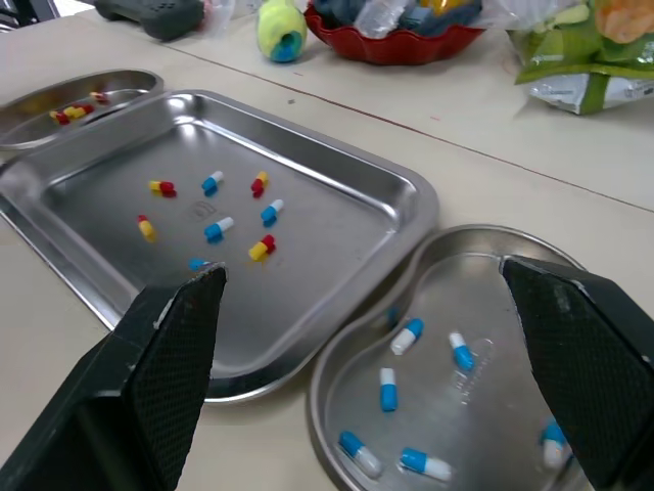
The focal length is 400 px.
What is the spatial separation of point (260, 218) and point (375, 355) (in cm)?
13.7

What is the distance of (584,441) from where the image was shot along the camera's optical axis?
73mm

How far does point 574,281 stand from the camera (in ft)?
0.245

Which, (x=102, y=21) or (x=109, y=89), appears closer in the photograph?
(x=109, y=89)

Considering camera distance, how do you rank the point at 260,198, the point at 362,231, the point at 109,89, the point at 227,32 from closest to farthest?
the point at 362,231 → the point at 260,198 → the point at 109,89 → the point at 227,32

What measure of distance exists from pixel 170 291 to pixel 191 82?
1.513 feet

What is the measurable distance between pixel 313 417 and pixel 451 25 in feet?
1.427

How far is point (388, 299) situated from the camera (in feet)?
0.679

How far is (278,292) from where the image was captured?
0.794 feet

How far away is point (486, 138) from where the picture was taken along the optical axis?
35.1 cm

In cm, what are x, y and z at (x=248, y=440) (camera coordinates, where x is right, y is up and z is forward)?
(-3.5, -8.7, 17.6)

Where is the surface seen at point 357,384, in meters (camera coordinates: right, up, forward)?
(0.014, -0.068, 0.195)

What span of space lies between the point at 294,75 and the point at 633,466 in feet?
1.567

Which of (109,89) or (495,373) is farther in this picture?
(109,89)

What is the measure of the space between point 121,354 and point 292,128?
299 millimetres

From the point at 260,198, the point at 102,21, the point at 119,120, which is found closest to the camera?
the point at 260,198

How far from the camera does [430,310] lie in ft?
0.734

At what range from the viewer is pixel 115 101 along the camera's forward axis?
44.4 centimetres

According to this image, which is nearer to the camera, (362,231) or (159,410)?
(159,410)

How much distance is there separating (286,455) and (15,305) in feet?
0.627

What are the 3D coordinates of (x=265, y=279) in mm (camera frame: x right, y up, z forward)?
(-39, -21, 249)

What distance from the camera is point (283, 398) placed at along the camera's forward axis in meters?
0.192

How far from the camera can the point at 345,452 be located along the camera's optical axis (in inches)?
6.70
